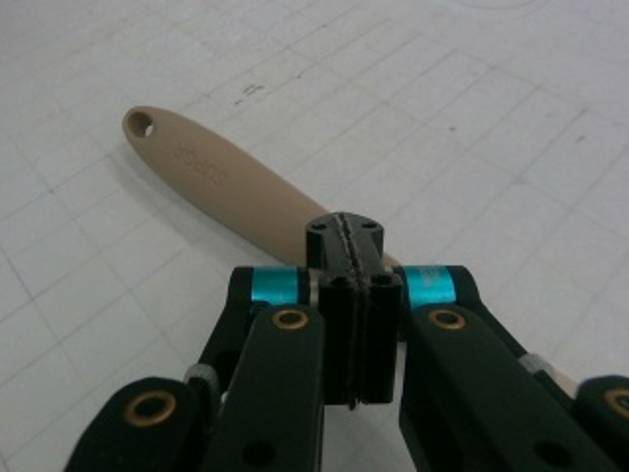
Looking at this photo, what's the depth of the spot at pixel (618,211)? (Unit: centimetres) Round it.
14 centimetres

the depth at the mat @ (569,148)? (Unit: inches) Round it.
6 inches

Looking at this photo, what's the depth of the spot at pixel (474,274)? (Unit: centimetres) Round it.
13 centimetres

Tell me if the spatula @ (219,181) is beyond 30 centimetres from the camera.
No

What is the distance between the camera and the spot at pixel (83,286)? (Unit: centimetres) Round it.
13 centimetres

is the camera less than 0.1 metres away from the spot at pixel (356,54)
No

